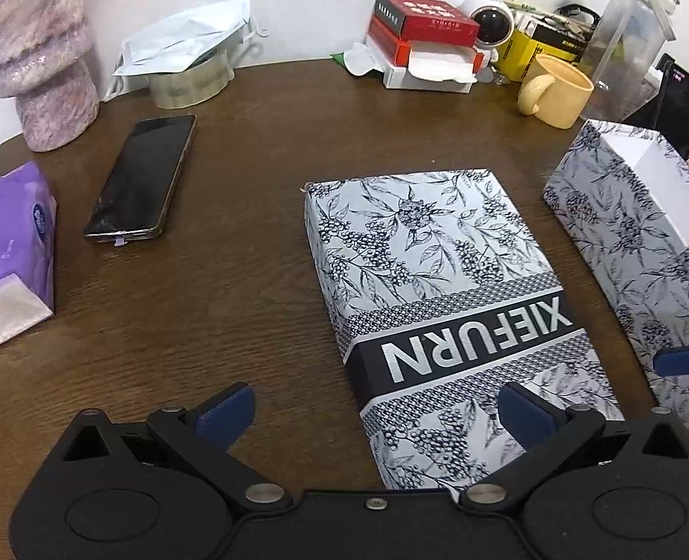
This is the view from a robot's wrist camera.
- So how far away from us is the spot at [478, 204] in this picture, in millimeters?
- It's roughly 265 millimeters from the lens.
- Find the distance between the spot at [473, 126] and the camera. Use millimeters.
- It's roughly 381 millimeters from the lens.
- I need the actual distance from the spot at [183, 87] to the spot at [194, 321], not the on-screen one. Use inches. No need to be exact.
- 10 inches or so.
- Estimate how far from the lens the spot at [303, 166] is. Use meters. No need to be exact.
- 0.32 meters from the camera.
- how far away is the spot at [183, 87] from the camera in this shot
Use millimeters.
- It's about 337 millimeters away.
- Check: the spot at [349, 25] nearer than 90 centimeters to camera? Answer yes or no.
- Yes
